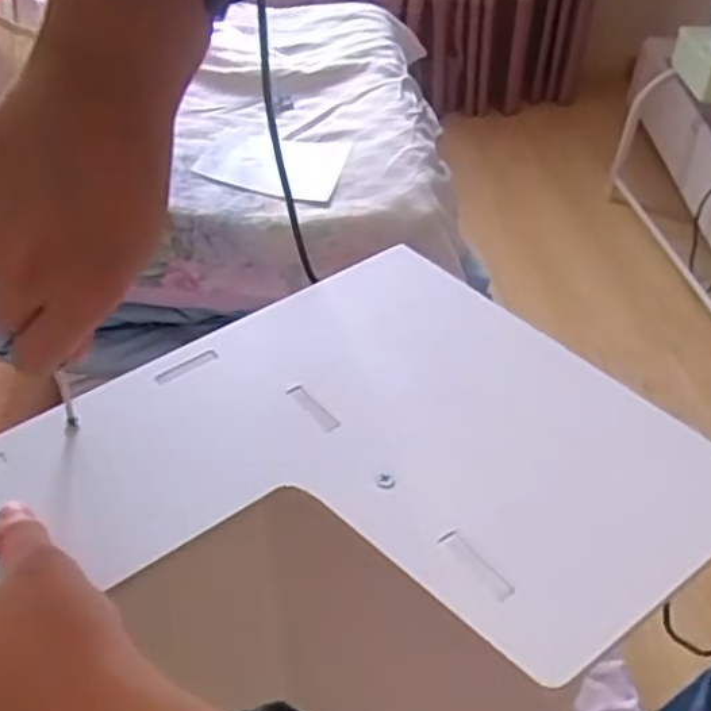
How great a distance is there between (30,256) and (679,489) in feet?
0.796

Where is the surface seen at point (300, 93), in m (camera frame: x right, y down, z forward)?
(-0.063, -0.298, 0.865)

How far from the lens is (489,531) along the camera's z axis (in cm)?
28.3

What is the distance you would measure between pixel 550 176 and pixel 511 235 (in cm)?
31.8

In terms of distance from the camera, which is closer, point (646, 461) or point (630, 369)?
point (646, 461)

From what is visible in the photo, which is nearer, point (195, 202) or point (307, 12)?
point (195, 202)

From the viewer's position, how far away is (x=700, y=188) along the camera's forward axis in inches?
74.42

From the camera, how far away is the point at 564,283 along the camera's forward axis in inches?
72.71

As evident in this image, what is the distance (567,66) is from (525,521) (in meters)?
2.385

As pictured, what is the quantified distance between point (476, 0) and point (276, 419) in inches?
87.87

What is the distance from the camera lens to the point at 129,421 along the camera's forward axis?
12.60 inches

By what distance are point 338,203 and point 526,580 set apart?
494 mm

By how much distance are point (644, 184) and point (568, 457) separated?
1.814m

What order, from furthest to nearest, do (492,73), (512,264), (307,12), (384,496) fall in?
(492,73)
(512,264)
(307,12)
(384,496)

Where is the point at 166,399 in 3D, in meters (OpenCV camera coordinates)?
(-0.083, 0.019, 0.331)

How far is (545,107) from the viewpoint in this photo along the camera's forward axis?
242.9 centimetres

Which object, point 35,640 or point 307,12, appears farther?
point 307,12

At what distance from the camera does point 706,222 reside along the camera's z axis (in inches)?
73.33

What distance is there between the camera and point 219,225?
0.677 metres

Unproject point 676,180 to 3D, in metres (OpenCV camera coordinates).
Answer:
(0.775, -0.427, 1.924)

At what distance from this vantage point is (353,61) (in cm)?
90.1

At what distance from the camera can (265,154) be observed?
0.771m

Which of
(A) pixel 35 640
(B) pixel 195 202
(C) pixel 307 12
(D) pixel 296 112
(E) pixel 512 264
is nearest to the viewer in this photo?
(A) pixel 35 640
